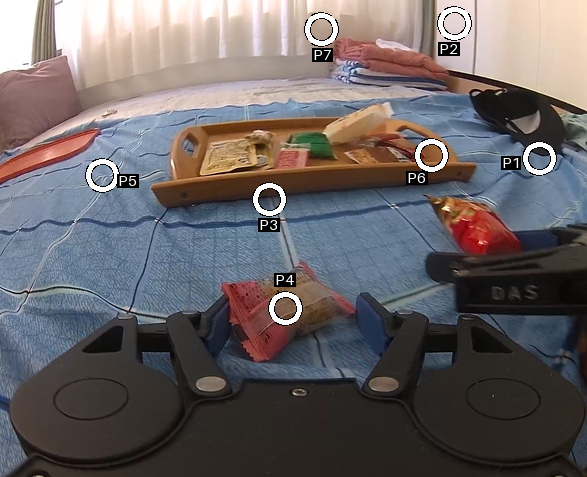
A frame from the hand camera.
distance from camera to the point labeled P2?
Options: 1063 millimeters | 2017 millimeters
1063 millimeters
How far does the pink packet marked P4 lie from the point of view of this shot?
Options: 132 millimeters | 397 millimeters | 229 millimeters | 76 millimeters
132 millimeters
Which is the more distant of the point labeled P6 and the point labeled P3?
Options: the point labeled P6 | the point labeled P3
the point labeled P6
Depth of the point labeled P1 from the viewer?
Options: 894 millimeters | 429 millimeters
429 millimeters
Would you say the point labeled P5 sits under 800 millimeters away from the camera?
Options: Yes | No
Yes
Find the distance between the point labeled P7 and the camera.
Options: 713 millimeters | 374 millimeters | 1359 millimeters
1359 millimeters
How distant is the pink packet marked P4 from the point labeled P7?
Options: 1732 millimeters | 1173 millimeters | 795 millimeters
1732 millimeters
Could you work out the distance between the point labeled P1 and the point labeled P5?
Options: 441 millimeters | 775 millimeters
775 millimeters
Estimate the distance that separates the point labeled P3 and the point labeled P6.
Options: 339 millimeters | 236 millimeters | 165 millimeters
236 millimeters
